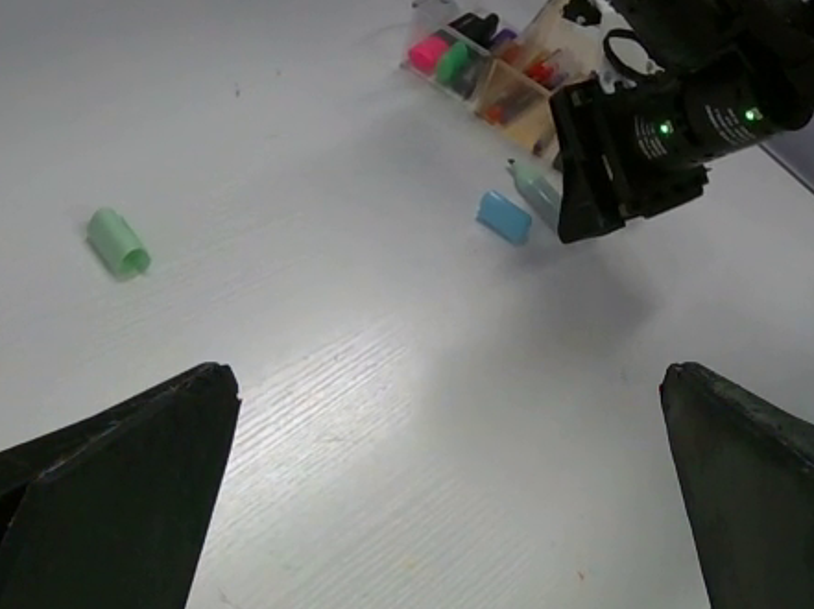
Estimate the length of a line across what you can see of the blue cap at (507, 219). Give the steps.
Actual size ≈ 4.5 cm
Opposite edges: (481, 202), (528, 233)
Apparent size = √((528 − 481)² + (233 − 202)²) = 56 px
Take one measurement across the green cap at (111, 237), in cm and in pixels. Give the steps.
Actual size ≈ 4.3 cm
Opposite edges: (94, 215), (137, 272)
Apparent size = √((137 − 94)² + (272 − 215)²) = 71 px
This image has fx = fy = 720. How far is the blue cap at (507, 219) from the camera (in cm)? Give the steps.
Depth = focal length × actual size ÷ apparent size = 720 × 4.5 ÷ 56 = 57.9 cm
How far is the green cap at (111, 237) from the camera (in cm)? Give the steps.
Depth = focal length × actual size ÷ apparent size = 720 × 4.3 ÷ 71 = 43.6 cm
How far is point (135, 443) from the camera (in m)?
0.107
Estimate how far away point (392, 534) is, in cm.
40.7
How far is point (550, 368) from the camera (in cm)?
51.0
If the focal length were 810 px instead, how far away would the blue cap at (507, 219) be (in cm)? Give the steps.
Depth = focal length × actual size ÷ apparent size = 810 × 4.5 ÷ 56 = 65.1 cm
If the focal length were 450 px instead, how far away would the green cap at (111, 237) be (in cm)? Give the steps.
Depth = focal length × actual size ÷ apparent size = 450 × 4.3 ÷ 71 = 27.3 cm
